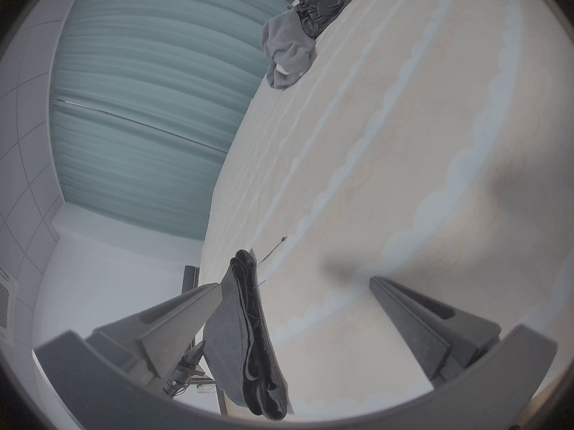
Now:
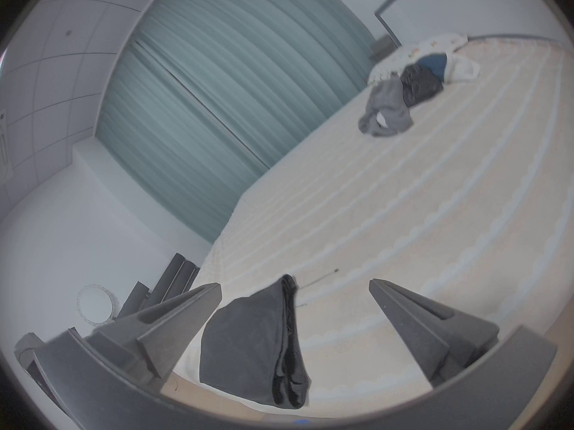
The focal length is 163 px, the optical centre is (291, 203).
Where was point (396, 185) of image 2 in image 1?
[290, 153]
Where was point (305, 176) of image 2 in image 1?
[241, 159]
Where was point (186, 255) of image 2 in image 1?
[195, 264]
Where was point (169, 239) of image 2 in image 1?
[173, 256]
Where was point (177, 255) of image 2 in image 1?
[187, 267]
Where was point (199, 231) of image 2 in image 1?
[196, 237]
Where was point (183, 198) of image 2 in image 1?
[167, 214]
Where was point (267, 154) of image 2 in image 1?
[222, 140]
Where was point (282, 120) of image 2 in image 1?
[220, 100]
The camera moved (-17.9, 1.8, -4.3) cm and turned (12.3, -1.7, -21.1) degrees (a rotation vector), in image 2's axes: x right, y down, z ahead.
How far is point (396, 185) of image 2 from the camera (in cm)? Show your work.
In image 1: (290, 153)
Lens distortion: too large to triangulate
Depth by eye ≈ 28.0 cm
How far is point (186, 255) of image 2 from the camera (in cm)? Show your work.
In image 1: (195, 264)
Lens distortion: too large to triangulate
Depth by eye ≈ 203.0 cm
